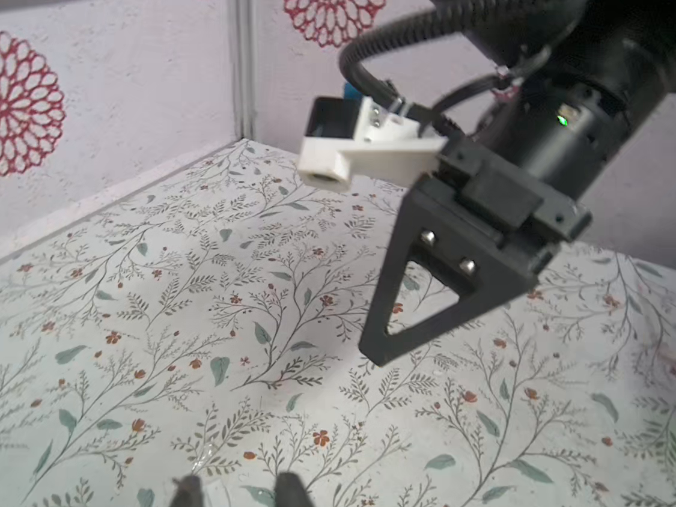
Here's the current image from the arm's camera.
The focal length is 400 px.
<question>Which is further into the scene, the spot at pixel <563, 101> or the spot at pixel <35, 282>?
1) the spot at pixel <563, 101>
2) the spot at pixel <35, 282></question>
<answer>2) the spot at pixel <35, 282></answer>
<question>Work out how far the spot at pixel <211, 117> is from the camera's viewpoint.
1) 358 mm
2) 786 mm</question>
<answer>2) 786 mm</answer>
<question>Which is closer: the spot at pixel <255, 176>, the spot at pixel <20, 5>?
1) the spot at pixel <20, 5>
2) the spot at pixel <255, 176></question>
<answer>1) the spot at pixel <20, 5></answer>
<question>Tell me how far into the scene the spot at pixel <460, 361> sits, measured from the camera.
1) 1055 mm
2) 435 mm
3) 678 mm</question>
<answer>2) 435 mm</answer>
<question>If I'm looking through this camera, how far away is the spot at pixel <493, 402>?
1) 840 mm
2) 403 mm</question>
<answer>2) 403 mm</answer>
